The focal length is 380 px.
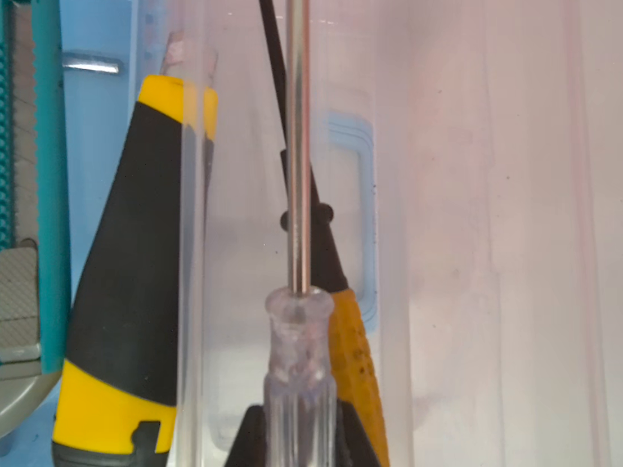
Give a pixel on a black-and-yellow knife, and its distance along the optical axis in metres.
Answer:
(127,283), 0.128 metres

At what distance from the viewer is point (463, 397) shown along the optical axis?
255 mm

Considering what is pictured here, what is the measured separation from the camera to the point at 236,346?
0.738ft

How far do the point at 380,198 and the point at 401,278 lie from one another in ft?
0.164

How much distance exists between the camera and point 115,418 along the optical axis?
0.125 m

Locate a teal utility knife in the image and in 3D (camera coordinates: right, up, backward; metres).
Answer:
[19,178], at (-0.103, 0.018, -0.127)

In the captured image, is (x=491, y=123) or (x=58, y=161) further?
(x=491, y=123)

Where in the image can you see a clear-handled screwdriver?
[297,359]

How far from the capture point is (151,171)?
13.3cm

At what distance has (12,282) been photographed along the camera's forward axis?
0.122 meters

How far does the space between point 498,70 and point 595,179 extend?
10.4 cm

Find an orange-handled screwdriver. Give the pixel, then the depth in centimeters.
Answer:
[355, 359], 10.9 centimeters

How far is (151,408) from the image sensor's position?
129 mm

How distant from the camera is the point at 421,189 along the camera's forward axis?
25.3 centimetres

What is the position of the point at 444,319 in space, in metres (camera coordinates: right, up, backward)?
(0.085, -0.052, -0.253)

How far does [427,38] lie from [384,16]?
1.33 inches

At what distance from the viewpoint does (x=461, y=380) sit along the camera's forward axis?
0.255m

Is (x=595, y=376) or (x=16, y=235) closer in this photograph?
(x=16, y=235)

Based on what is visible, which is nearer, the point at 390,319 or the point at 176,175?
the point at 176,175

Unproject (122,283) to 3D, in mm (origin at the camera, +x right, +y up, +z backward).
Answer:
(-65, -16, -128)
